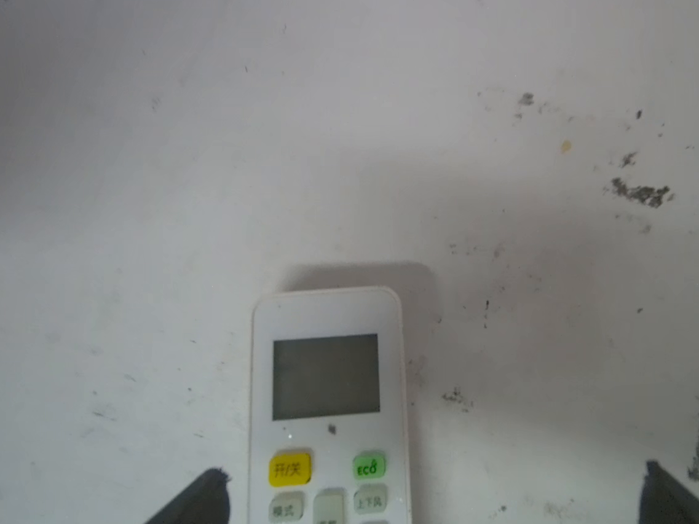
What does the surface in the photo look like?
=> It is a whitish, flat surface with dark scuffs and specks on it.
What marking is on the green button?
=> The green button is marked with the word ECO.
depth from camera for pixel [509, 13]
=> 18.2 cm
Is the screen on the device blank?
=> Yes, it's blank.
Tell me which of the white remote control at [329, 451] and pixel [372, 243] is more distant from the lens.
=> Pixel [372, 243]
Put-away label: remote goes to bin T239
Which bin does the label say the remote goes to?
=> Bin T239
